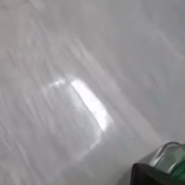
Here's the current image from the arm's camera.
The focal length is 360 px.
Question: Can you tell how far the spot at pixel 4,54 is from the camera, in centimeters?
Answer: 27.0

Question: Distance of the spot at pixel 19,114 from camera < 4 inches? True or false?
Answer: false

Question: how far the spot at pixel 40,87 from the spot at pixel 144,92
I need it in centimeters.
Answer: 7.6

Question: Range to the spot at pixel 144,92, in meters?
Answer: 0.271

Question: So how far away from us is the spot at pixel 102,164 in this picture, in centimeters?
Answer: 25.1

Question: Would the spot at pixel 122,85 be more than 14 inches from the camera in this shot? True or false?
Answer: false

